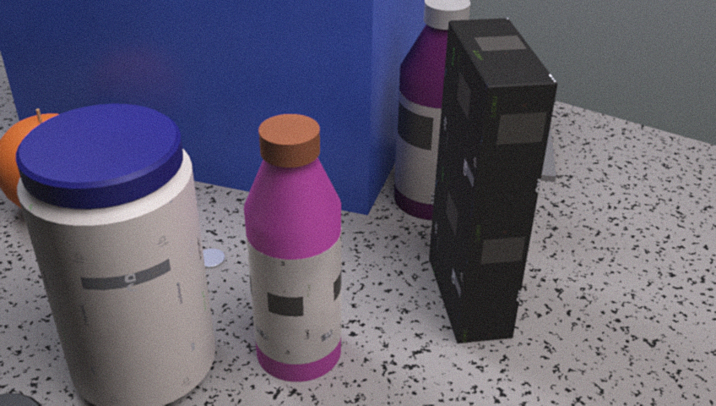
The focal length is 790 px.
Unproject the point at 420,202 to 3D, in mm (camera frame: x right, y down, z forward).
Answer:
(46, 0, 579)

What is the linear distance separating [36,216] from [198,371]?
133 mm

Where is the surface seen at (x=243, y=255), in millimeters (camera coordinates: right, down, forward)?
(-80, 37, 550)

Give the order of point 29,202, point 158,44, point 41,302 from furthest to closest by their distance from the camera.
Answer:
1. point 158,44
2. point 41,302
3. point 29,202

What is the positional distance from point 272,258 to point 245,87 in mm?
193

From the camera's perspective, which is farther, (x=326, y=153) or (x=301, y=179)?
(x=326, y=153)

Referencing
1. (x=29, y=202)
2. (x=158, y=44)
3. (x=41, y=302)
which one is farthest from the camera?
(x=158, y=44)

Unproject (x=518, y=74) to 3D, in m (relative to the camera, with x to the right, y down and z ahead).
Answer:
(0.080, -0.064, 0.392)

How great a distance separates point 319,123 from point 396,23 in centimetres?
9.1

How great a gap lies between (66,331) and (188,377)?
7.1 cm

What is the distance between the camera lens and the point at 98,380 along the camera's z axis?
418 mm

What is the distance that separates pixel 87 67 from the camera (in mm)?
593

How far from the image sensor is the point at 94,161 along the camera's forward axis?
36.3cm

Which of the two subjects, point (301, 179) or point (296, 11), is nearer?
point (301, 179)

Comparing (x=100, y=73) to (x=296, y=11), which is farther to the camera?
(x=100, y=73)

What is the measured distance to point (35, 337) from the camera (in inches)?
19.05

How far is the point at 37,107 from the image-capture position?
0.632 meters

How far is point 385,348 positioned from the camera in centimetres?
48.0

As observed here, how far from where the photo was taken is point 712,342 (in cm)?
48.7

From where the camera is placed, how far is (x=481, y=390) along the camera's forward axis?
1.488ft

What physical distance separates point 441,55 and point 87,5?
255 mm

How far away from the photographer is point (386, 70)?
561mm

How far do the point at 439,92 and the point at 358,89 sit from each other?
5.5 cm
